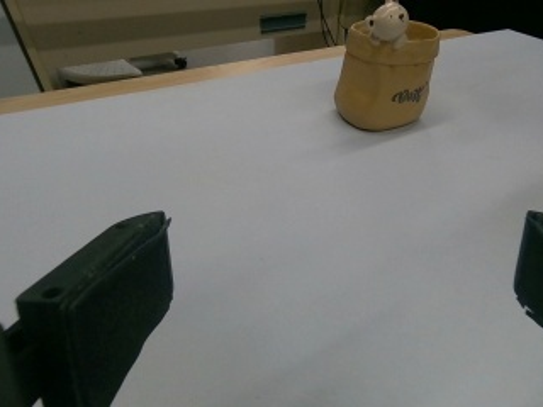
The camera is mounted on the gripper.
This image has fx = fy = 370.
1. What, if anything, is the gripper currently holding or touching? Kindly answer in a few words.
Nothing; the gripper is empty.
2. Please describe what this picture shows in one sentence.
The picture shows a white tabletop seen between two dark gripper fingers, with a yellowish-tan, sack-shaped container topped by a small pale figure standing near the far edge.
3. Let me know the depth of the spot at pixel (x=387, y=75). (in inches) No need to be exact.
11 in
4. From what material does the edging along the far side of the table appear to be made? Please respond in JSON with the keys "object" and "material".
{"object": "table edging", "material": "wood or wood-like material"}
